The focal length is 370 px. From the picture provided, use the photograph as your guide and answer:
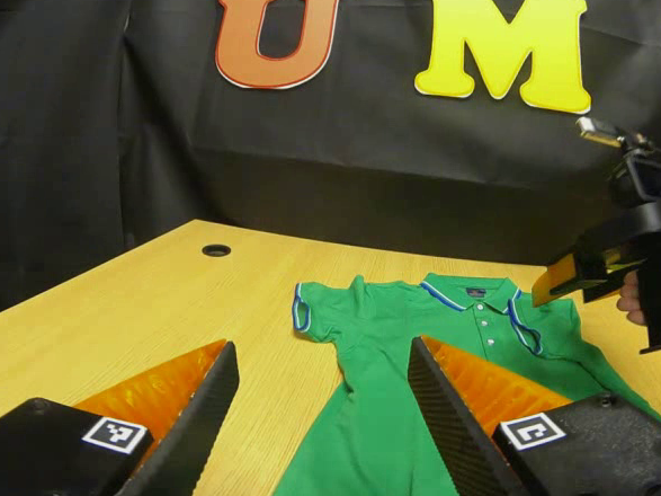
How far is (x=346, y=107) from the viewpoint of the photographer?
604 millimetres

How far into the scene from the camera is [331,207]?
0.681m

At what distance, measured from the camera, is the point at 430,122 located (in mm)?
575

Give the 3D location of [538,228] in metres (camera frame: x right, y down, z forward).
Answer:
(0.394, -0.030, 0.602)

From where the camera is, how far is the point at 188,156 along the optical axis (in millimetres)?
710

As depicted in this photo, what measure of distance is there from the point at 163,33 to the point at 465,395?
0.879m

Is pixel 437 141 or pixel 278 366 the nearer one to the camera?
pixel 278 366

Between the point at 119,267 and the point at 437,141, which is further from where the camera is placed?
the point at 437,141

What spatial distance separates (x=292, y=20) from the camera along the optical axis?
0.576 metres

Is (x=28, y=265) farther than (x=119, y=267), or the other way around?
(x=28, y=265)

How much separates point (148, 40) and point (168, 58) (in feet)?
0.287

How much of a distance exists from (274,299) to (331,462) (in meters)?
0.279

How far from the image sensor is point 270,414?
0.295m

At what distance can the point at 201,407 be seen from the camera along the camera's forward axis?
0.329ft

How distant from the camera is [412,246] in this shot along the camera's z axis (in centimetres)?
68.0

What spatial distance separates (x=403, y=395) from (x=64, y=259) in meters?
0.781

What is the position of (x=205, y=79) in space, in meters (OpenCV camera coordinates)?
(-0.266, -0.393, 0.646)
